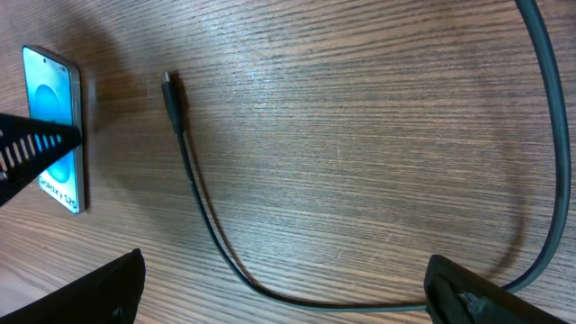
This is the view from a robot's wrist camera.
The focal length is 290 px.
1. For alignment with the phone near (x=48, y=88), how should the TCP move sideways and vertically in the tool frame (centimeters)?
20.3 centimetres left and 2.5 centimetres up in the gripper frame.
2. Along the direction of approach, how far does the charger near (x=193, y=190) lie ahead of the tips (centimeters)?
Close to 10.9 centimetres.
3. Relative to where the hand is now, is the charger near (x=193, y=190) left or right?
Easy: left.
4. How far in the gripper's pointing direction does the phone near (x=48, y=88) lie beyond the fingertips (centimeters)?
Something like 17.6 centimetres.
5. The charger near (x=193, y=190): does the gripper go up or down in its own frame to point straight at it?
To aim directly at the charger near (x=193, y=190), the end effector must shift, in its own frame, down.
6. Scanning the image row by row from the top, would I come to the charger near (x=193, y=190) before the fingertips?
Yes.
